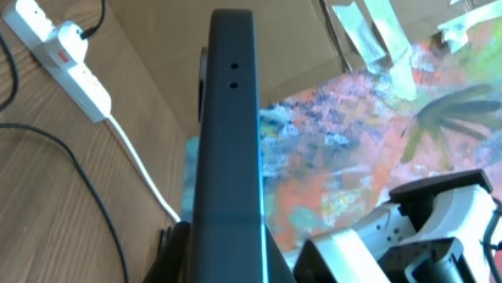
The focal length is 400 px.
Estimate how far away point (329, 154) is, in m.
1.11
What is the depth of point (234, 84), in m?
0.09
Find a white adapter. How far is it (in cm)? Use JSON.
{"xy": [55, 44], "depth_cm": 51.2}
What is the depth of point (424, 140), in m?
1.09
